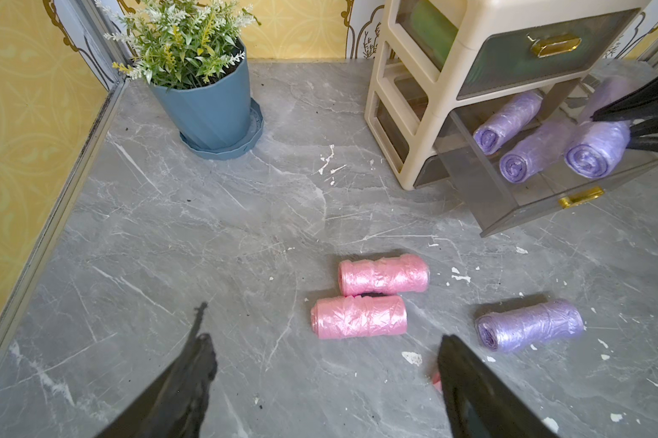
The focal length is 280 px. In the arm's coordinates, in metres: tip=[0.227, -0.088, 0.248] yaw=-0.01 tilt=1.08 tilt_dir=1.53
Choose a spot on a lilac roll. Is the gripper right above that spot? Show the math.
Lilac roll: pixel (504, 125)
Where the gripper would land: (309, 383)
Error right in the picture ≈ 0.215 m
Error up in the picture ≈ 0.228 m
Picture right, in the arm's axes = (cos(yaw), sin(yaw)) = (cos(-0.01), sin(-0.01)) = (1.000, -0.010)
Picture up, in the arm's axes = (-sin(yaw), cos(yaw)) = (0.010, 1.000)
Move = error right × picture right + error up × picture up = 0.215 × (1.000, -0.010) + 0.228 × (0.010, 1.000) = (0.217, 0.226) m
Goal = tip + move = (0.227, -0.088) + (0.217, 0.226) = (0.444, 0.138) m
Distance to move = √(0.217² + 0.226²) = 0.313 m
Lined up (within 0.02 m)? 0.313 ≥ 0.02, so no
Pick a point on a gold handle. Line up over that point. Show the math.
Gold handle: pixel (555, 45)
Where the gripper would land: (309, 383)
Error right in the picture ≈ 0.222 m
Error up in the picture ≈ 0.243 m
Picture right, in the arm's axes = (cos(yaw), sin(yaw)) = (cos(-0.01), sin(-0.01)) = (1.000, -0.010)
Picture up, in the arm's axes = (-sin(yaw), cos(yaw)) = (0.010, 1.000)
Move = error right × picture right + error up × picture up = 0.222 × (1.000, -0.010) + 0.243 × (0.010, 1.000) = (0.224, 0.241) m
Goal = tip + move = (0.227, -0.088) + (0.224, 0.241) = (0.451, 0.153) m
Distance to move = √(0.224² + 0.241²) = 0.329 m
Already lined up (within 0.02 m)? 0.329 ≥ 0.02, so no
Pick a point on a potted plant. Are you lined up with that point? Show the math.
Potted plant: pixel (181, 36)
Where the gripper would land: (309, 383)
Error right in the picture ≈ -0.149 m
Error up in the picture ≈ 0.288 m
Picture right, in the arm's axes = (cos(yaw), sin(yaw)) = (cos(-0.01), sin(-0.01)) = (1.000, -0.010)
Picture up, in the arm's axes = (-sin(yaw), cos(yaw)) = (0.010, 1.000)
Move = error right × picture right + error up × picture up = -0.149 × (1.000, -0.010) + 0.288 × (0.010, 1.000) = (-0.146, 0.289) m
Goal = tip + move = (0.227, -0.088) + (-0.146, 0.289) = (0.081, 0.201) m
Distance to move = √((-0.146)² + 0.289²) = 0.324 m
Lined up (within 0.02 m)? 0.324 ≥ 0.02, so no
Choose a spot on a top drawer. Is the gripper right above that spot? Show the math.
Top drawer: pixel (524, 56)
Where the gripper would land: (309, 383)
Error right in the picture ≈ 0.198 m
Error up in the picture ≈ 0.242 m
Picture right, in the arm's axes = (cos(yaw), sin(yaw)) = (cos(-0.01), sin(-0.01)) = (1.000, -0.010)
Picture up, in the arm's axes = (-sin(yaw), cos(yaw)) = (0.010, 1.000)
Move = error right × picture right + error up × picture up = 0.198 × (1.000, -0.010) + 0.242 × (0.010, 1.000) = (0.200, 0.240) m
Goal = tip + move = (0.227, -0.088) + (0.200, 0.240) = (0.427, 0.152) m
Distance to move = √(0.200² + 0.240²) = 0.312 m
Lined up (within 0.02 m)? 0.312 ≥ 0.02, so no
